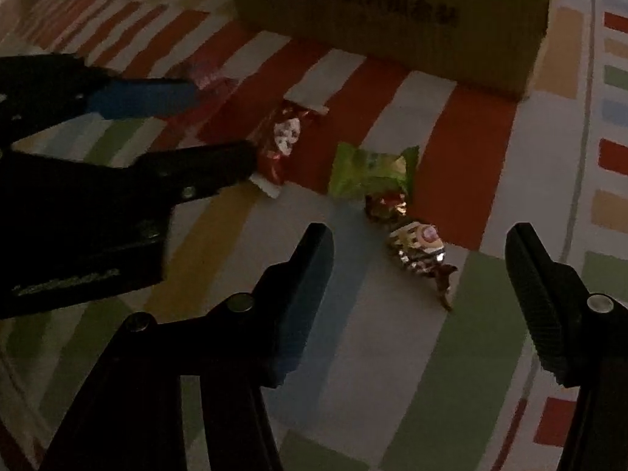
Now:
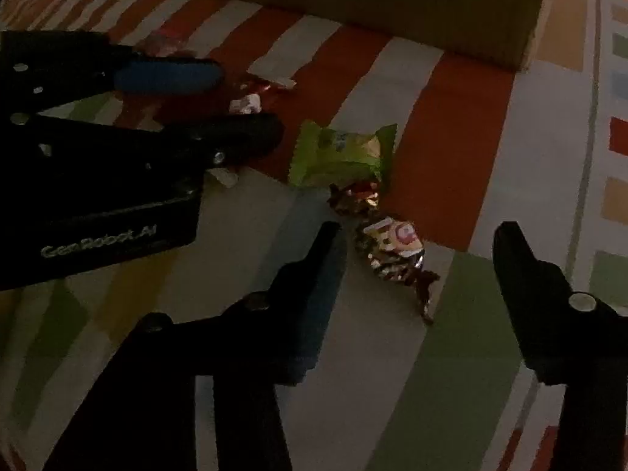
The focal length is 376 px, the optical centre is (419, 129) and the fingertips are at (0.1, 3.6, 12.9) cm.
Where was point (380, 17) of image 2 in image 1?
[400, 52]
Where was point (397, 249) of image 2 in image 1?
[423, 246]
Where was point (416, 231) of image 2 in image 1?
[438, 232]
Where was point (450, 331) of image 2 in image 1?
[466, 318]
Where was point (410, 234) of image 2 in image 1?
[433, 235]
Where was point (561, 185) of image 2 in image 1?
[556, 196]
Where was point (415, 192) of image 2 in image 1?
[435, 202]
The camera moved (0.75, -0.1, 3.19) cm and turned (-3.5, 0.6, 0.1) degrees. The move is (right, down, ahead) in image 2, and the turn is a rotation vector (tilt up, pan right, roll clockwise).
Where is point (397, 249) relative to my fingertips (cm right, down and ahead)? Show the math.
In image 1: (423, 246)
Lens distortion: small
Corrected for the turn = (423, 246) rotated by (3.5, -0.6, -0.1) degrees = (419, 221)
Disparity in y = 221 - 249 = -28 px
Pixels from centre = 221 - 129 = 92 px
Depth = (focal length * move down - pixels from centre * move ahead) / disparity = (376 * (-0.1) - 92 * 3.19) / (-28) = (-37.6 - 293.48) / (-28) = -331.08 / (-28) = 11.8 cm
Right of the camera = (x - centre x) * depth / focal length = (397 - 419) * 11.8 / 376 = -0.7 cm
Down from the camera = (y - centre y) * depth / focal length = (249 - 129) * 11.8 / 376 = 3.8 cm
Offset = (right, down, depth) - fingertips = (-0.7, 3.8, 11.8) - (0.1, 3.6, 12.9) = (-0.8, 0.2, -1.1) cm
Would closing now pinch that exact spot? yes
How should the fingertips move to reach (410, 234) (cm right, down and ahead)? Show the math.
In image 1: (433, 235)
Lens distortion: small
Corrected for the turn = (433, 235) rotated by (3.5, -0.6, -0.1) degrees = (429, 211)
Disparity in y = 211 - 234 = -23 px
Pixels from centre = 211 - 129 = 82 px
Depth = (focal length * move down - pixels from centre * move ahead) / disparity = (376 * (-0.1) - 82 * 3.19) / (-23) = (-37.6 - 261.58) / (-23) = -299.18 / (-23) = 13.0 cm
Right of the camera ~ -0.3 cm
Down from the camera ~ 3.8 cm
Offset = (right, down, depth) - fingertips = (-0.3, 3.8, 13.0) - (0.1, 3.6, 12.9) = (-0.4, 0.2, 0.1) cm
Would closing now pinch that exact spot? yes
